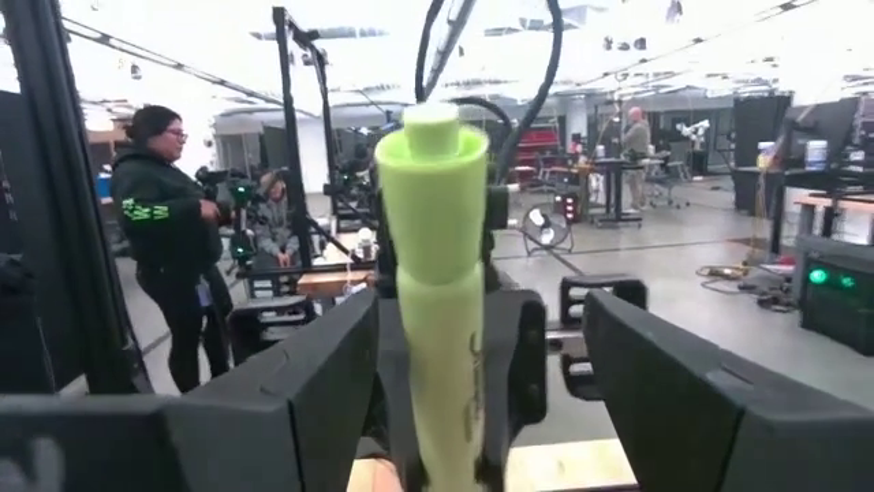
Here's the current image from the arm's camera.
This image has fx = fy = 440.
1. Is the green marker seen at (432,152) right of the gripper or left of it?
left
